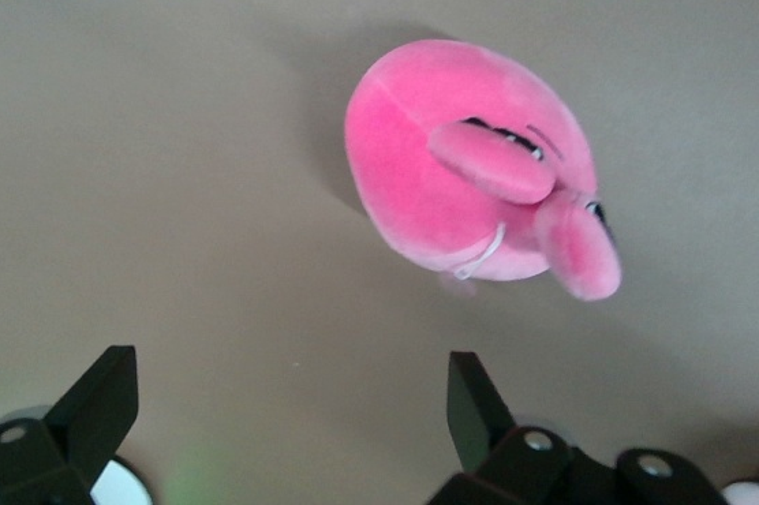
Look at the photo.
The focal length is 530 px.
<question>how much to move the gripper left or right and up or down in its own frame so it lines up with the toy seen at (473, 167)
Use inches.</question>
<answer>3.1 inches to the right, then 2.5 inches up.</answer>
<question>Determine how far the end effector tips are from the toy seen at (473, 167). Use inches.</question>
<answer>5.3 inches.</answer>
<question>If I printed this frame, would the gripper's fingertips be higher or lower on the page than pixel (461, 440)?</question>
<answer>Higher.</answer>
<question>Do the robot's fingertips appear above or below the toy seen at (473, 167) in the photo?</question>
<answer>Below.</answer>
